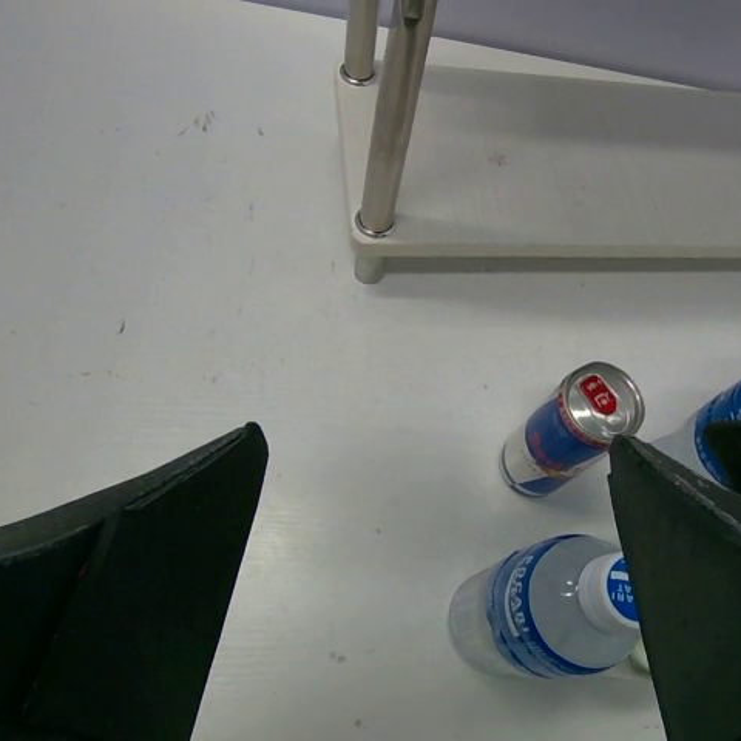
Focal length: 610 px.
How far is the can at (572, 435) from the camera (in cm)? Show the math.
Physical size ~ 4.7 cm
Edges: (546, 400), (593, 463)
Apparent size = sqrt((593 - 546)**2 + (463 - 400)**2) = 79 px
Depth = focal length * physical size / apparent size = 610 * 4.7 / 79 = 36.3 cm
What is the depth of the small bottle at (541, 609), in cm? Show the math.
Physical size ~ 5.8 cm
Edges: (529, 547), (554, 676)
Apparent size = sqrt((554 - 529)**2 + (676 - 547)**2) = 131 px
Depth = focal length * physical size / apparent size = 610 * 5.8 / 131 = 27.0 cm
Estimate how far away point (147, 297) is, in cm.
45.9
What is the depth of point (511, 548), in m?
0.440
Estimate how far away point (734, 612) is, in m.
0.083
